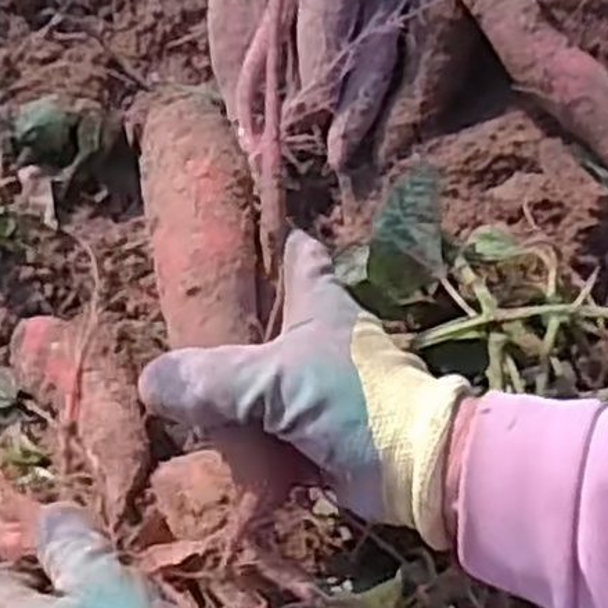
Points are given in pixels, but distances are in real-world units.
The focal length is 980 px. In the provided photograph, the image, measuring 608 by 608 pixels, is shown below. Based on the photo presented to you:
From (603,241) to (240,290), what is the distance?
28.8 centimetres

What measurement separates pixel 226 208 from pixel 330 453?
0.12 m

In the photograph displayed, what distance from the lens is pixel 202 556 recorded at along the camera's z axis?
1.360 feet

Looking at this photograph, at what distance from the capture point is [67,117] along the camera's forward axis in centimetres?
64.6

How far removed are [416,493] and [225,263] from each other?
0.408 feet

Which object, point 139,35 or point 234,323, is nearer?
point 234,323

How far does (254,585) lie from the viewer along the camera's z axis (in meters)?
0.42

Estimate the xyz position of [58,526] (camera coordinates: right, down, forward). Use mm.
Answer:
(-111, 101, 444)

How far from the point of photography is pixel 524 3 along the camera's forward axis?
61.5 centimetres

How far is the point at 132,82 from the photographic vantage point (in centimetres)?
66.8

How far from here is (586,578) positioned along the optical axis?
0.34 metres

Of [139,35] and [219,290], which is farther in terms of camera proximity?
[139,35]

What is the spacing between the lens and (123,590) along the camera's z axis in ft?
1.31

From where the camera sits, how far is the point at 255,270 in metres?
0.43

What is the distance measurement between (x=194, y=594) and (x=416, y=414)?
0.14m

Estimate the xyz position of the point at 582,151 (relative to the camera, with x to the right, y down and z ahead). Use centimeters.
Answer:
(17.6, -9.6, 62.5)

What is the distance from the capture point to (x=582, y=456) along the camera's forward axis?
13.23 inches

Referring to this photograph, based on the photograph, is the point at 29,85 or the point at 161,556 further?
the point at 29,85

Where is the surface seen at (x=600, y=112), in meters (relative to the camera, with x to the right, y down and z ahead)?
(0.181, -0.117, 0.604)

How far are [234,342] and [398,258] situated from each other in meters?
0.15

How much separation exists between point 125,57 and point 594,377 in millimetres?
374
